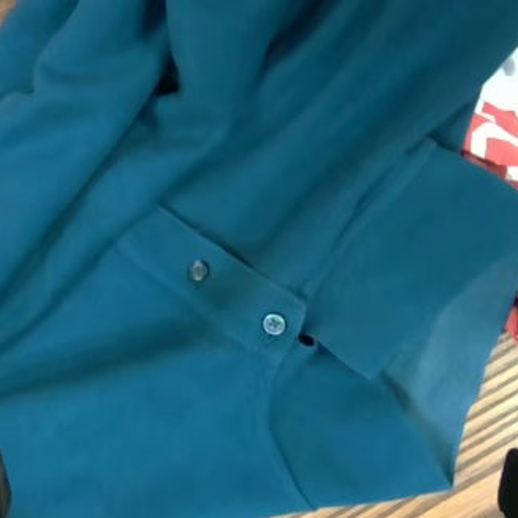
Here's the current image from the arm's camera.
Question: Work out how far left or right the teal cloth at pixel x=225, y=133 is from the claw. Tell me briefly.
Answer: It's 2.2 centimeters to the left.

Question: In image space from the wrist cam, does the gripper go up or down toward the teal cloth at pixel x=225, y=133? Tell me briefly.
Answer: Shift up.

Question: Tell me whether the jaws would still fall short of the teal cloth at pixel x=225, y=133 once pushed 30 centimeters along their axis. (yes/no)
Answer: no

